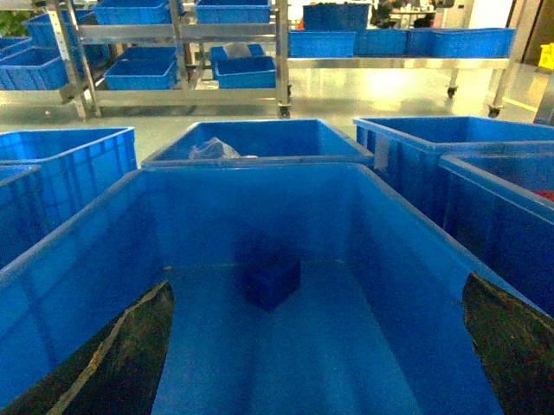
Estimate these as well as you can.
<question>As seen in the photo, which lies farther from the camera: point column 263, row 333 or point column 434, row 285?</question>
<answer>point column 263, row 333</answer>
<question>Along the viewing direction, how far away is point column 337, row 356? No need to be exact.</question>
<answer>about 37 cm</answer>
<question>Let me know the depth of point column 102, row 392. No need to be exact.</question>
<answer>about 7 cm</answer>
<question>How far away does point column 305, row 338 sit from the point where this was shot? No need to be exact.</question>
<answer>about 40 cm</answer>
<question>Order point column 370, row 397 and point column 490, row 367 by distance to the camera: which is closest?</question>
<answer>point column 490, row 367</answer>
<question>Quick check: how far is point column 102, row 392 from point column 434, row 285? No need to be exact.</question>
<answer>about 26 cm</answer>
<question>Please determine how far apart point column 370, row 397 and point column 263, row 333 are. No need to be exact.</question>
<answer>about 14 cm</answer>
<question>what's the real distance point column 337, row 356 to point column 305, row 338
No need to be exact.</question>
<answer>about 4 cm</answer>
